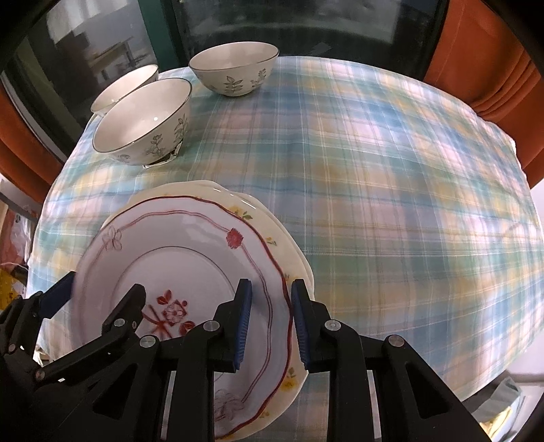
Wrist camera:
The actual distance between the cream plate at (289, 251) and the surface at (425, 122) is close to 14 inches.
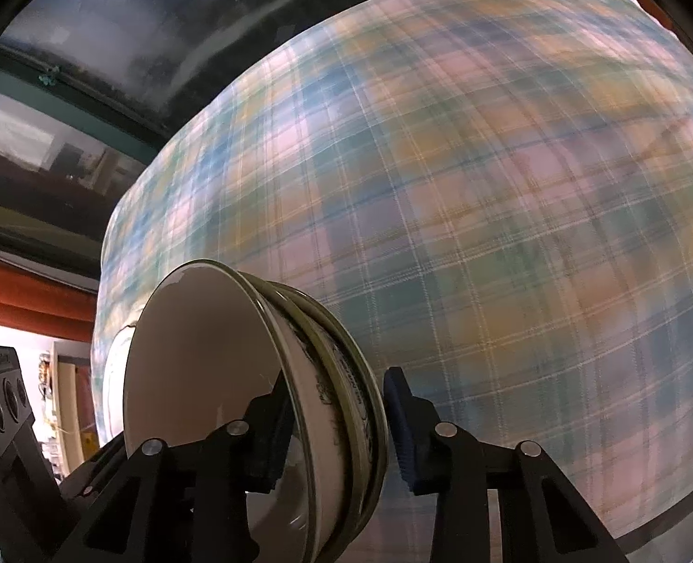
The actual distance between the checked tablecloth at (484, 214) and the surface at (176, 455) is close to 7 inches.
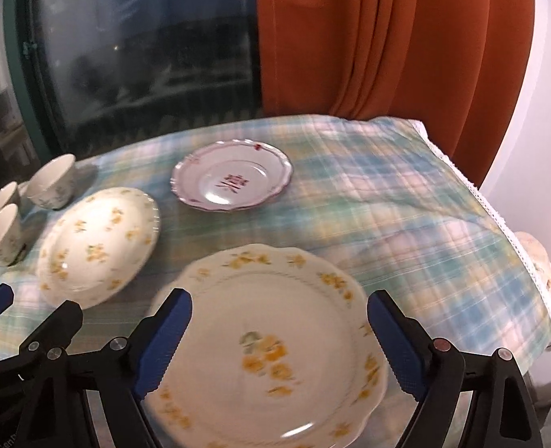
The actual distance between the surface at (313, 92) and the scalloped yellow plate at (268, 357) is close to 20 inches.
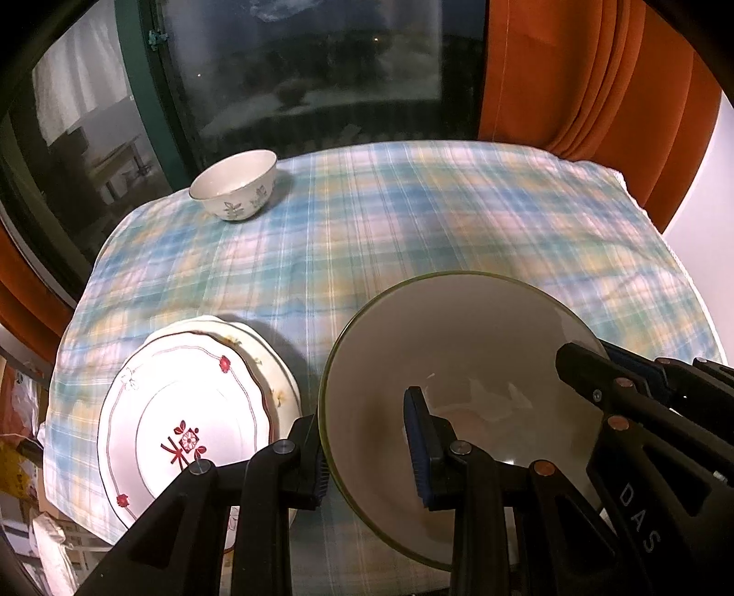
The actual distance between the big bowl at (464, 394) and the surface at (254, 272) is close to 10 inches.
